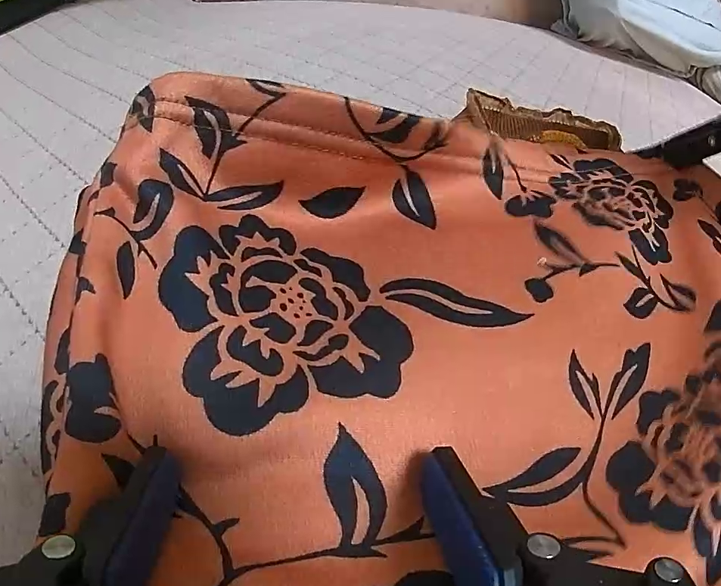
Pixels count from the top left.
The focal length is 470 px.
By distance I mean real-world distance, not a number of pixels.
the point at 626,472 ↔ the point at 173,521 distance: 124 mm.
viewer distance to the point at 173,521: 91 mm.
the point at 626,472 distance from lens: 114 mm.
